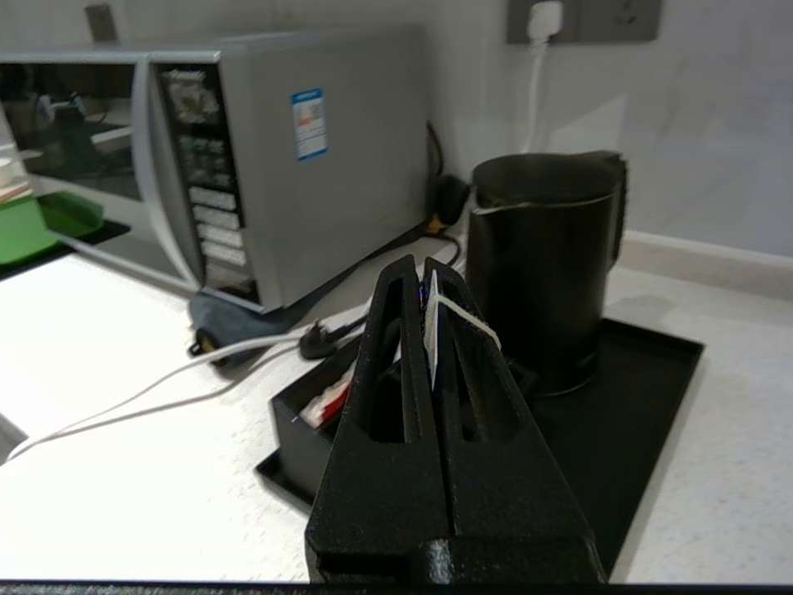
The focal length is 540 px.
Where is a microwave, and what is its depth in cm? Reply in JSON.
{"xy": [238, 141], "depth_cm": 48.0}
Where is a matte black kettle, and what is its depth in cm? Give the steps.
Position in the image: (547, 221)
Edge pixels: (466, 263), (606, 274)
Size in the image = √((606 - 466)² + (274 - 263)²) = 140 px
Physical size ≈ 11.3 cm
Depth = focal length × physical size / size in the image = 540 × 11.3 / 140 = 43.6 cm
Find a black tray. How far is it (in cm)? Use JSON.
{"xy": [605, 422], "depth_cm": 43.5}
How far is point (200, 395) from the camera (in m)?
0.505
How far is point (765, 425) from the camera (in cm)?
43.1
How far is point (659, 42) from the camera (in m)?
0.554
